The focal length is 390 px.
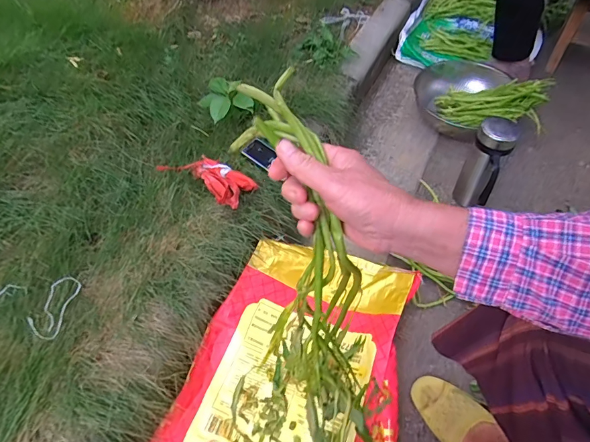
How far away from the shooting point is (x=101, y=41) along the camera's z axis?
1.193 meters

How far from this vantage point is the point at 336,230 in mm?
359

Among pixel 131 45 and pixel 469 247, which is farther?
pixel 131 45

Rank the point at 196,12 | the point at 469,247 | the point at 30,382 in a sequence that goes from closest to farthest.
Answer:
the point at 469,247
the point at 30,382
the point at 196,12

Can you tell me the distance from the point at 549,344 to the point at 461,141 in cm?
83.3

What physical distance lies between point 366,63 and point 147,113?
636mm

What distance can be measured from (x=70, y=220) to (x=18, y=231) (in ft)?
0.345

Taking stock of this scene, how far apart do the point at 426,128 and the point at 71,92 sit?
38.73 inches

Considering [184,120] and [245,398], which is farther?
[184,120]

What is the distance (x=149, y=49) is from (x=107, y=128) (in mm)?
315

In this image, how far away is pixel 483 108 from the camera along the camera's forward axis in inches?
42.08

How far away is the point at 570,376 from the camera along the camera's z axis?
355 mm

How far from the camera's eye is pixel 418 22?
4.738 feet

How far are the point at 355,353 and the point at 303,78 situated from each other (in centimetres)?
68.3

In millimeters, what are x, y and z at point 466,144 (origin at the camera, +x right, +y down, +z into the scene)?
(481, -215, 1074)

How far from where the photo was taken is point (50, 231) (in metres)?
0.846

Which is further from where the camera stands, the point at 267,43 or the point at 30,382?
the point at 267,43

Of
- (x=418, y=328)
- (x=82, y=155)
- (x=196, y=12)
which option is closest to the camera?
(x=418, y=328)

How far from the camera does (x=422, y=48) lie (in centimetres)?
136.3

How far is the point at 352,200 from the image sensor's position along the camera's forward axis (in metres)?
0.311

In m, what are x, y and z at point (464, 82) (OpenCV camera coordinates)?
(0.535, -0.437, 1.209)

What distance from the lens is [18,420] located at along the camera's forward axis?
23.79 inches

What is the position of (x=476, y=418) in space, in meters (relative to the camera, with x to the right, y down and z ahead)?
(0.313, 0.342, 0.660)
